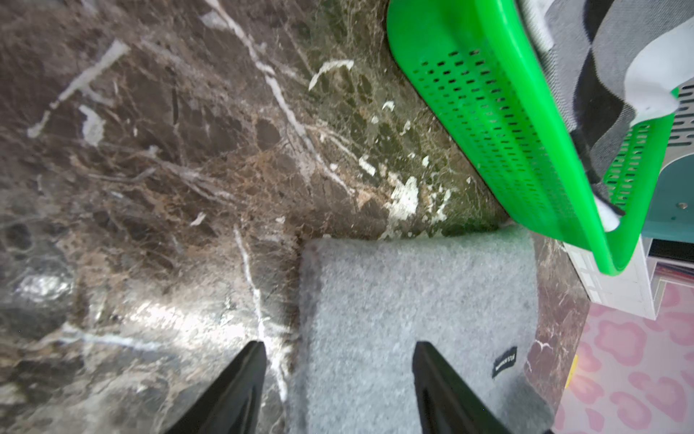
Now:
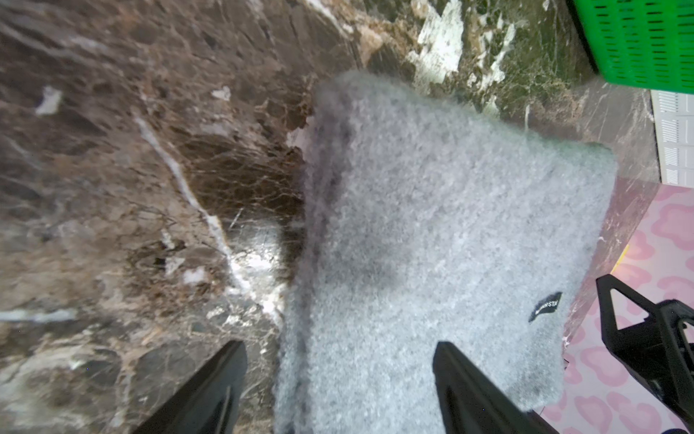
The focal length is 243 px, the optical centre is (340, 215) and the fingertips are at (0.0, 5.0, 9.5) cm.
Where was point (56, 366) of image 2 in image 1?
[129, 387]
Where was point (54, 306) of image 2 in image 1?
[149, 339]
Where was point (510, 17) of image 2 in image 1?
[446, 186]
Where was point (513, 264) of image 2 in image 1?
[458, 335]
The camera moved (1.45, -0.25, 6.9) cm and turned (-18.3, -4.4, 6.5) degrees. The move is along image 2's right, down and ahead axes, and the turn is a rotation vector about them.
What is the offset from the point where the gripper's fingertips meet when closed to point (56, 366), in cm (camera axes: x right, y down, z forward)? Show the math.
Same point in image 1: (129, 387)
Lens distortion: small
Without the rotation = (129, 387) rotated by (18.3, 4.4, -6.5) degrees = (200, 300)
Shift in x = 200 − 56 = 144 px
Pixels from centre = 200 − 340 = -140 px
Depth = (focal length × move right − pixels from centre × move ahead) ÷ shift = (243 × 1.45 − (-140) × 6.9) ÷ 144 = (352.35 − (-966)) ÷ 144 = 1318.35 ÷ 144 = 9.2 cm
Right of the camera ≈ -10.8 cm
Down from the camera ≈ 5.3 cm
From the fingertips = (right, down, depth) − fingertips = (-10.8, 5.3, 9.2) − (0.0, 5.0, 9.5) = (-10.8, 0.3, -0.3) cm
Would closing now pinch that exact spot? no
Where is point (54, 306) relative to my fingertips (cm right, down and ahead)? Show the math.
Same point in image 1: (149, 339)
Lens distortion: small
Without the rotation = (149, 339) rotated by (18.3, 4.4, -6.5) degrees = (204, 265)
Shift in x = 204 − 54 = 150 px
Pixels from centre = 204 − 340 = -136 px
Depth = (focal length × move right − pixels from centre × move ahead) ÷ shift = (243 × 1.45 − (-136) × 6.9) ÷ 150 = (352.35 − (-938.4)) ÷ 150 = 1290.75 ÷ 150 = 8.6 cm
Right of the camera ≈ -10.2 cm
Down from the camera ≈ 3.0 cm
From the fingertips = (right, down, depth) − fingertips = (-10.2, 3.0, 8.6) − (0.0, 5.0, 9.5) = (-10.2, -2.0, -0.9) cm
Would closing now pinch that exact spot? no
